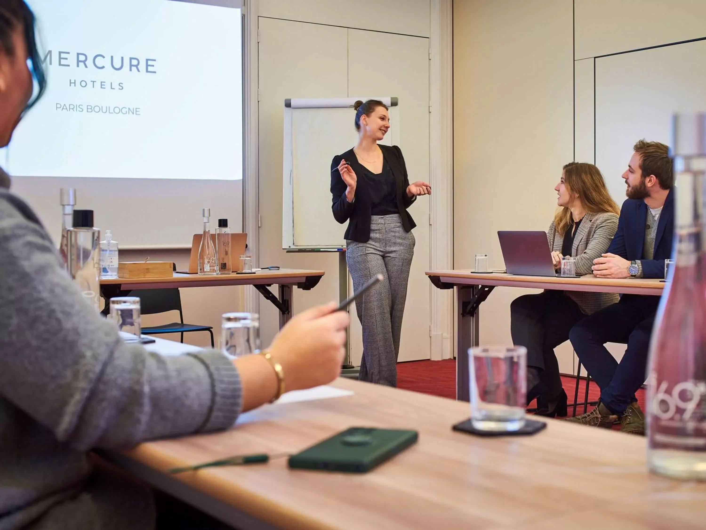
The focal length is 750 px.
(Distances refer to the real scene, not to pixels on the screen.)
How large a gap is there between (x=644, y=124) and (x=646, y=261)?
199 cm

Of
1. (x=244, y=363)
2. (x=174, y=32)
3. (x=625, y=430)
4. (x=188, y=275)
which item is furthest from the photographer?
(x=174, y=32)

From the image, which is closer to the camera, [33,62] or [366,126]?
[33,62]

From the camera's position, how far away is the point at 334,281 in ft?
17.8

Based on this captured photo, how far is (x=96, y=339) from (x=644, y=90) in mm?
4546

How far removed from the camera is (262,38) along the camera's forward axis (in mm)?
5125

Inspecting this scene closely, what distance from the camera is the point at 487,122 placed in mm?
5641

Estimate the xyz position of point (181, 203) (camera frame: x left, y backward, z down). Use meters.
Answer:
(1.12, -4.85, -0.40)

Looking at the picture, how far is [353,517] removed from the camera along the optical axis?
1.80 feet

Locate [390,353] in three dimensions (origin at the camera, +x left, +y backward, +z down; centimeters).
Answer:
(-20, -399, 47)

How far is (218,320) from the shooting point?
507 centimetres

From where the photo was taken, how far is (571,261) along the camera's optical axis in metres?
3.12

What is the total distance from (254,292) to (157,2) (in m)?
1.97

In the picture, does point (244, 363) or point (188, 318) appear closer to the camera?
point (244, 363)

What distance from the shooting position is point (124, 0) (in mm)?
4523

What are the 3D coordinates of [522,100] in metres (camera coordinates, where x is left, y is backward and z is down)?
(-1.22, -5.38, -1.18)

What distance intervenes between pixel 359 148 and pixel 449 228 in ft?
6.08

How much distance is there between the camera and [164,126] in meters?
4.69

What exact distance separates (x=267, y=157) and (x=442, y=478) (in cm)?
470

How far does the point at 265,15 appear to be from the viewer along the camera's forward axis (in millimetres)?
5129

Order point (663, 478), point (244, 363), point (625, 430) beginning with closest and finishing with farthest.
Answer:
1. point (663, 478)
2. point (244, 363)
3. point (625, 430)

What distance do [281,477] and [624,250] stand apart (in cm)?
293

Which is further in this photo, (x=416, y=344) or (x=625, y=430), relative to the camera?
(x=416, y=344)
